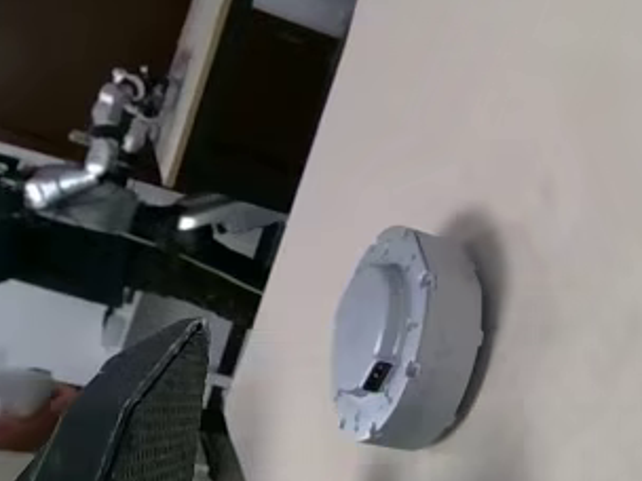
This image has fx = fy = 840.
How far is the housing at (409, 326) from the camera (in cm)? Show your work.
Physical span ~ 8.7 cm
Endpoints: (385, 445), (428, 232)
Span in the image = sqrt((428 - 385)**2 + (445 - 232)**2) = 217 px
Depth = focal length * physical span / span in the image = 840 * 8.7 / 217 = 33.7 cm
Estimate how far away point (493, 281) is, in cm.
32.7
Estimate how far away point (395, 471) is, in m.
0.353
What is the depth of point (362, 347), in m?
0.343
